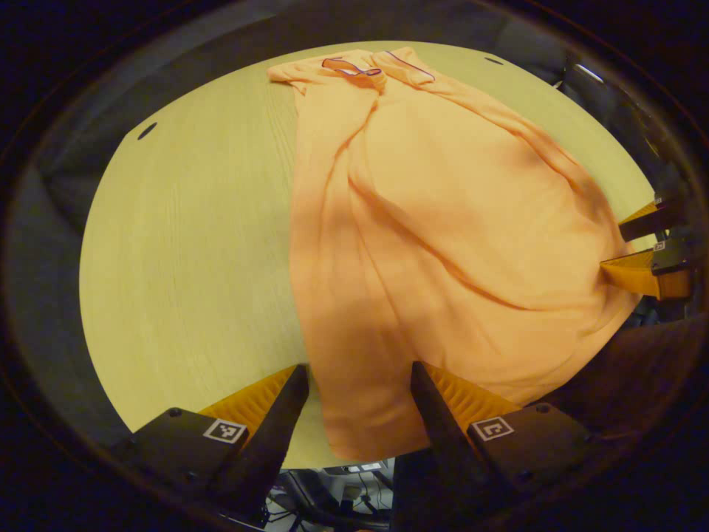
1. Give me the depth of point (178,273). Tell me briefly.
Looking through the camera, point (178,273) is about 15.4 cm away.
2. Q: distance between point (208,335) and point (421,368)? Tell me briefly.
A straight line from point (208,335) to point (421,368) would be 14.6 cm long.
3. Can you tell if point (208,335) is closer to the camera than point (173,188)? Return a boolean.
true
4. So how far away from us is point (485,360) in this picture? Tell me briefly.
From where the picture was taken, point (485,360) is about 13.2 cm away.
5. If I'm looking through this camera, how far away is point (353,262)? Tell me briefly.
In this image, the depth of point (353,262) is roughly 14.7 cm.
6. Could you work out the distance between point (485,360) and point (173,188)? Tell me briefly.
Measured point to point, point (485,360) and point (173,188) are 33.2 cm apart.
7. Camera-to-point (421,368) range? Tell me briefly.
From the viewpoint of this photo, point (421,368) is 12.6 cm away.
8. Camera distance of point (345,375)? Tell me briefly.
Point (345,375) sits 13.2 cm from the camera.
